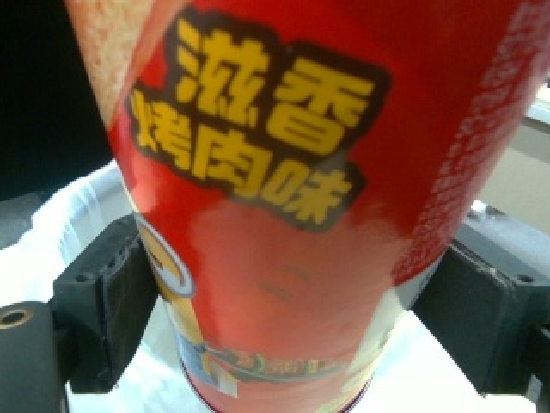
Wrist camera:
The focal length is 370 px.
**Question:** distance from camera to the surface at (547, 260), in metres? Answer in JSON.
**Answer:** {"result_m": 1.751}

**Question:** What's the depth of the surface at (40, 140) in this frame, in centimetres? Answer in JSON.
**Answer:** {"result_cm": 104.5}

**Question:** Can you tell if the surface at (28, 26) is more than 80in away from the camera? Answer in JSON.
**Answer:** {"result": false}

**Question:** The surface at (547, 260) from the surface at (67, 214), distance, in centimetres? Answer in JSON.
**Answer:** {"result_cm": 205.1}

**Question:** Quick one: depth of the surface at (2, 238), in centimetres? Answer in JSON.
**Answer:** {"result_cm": 123.4}

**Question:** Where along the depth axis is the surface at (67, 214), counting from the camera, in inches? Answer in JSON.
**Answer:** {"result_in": 8.1}

